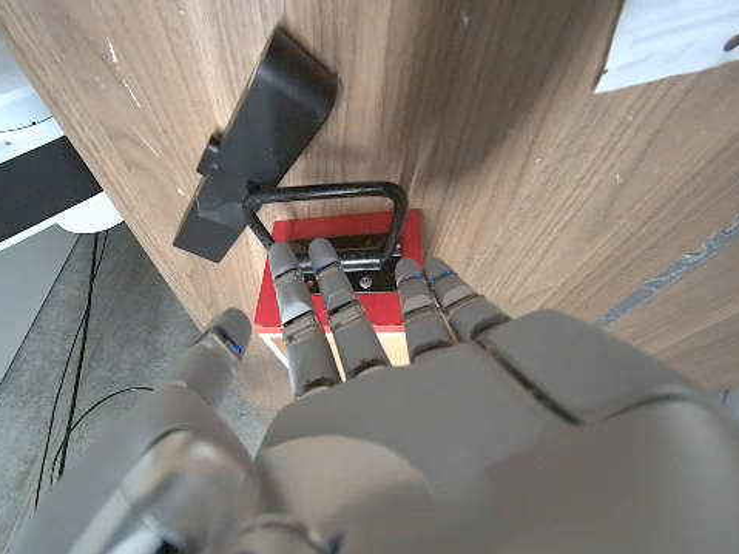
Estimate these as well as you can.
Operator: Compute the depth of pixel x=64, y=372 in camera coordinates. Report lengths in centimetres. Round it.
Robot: 98 cm
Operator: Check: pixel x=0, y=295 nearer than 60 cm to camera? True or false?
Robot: False
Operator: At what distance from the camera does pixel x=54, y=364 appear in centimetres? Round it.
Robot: 99 cm
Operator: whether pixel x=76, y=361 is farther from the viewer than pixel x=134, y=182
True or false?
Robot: True
